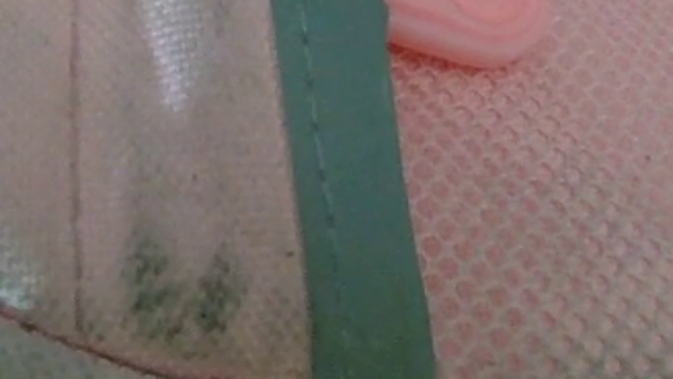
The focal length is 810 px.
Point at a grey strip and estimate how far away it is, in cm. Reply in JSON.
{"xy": [329, 48], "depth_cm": 7.2}
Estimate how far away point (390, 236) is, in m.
0.067
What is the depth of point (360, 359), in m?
0.063
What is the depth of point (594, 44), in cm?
8.0
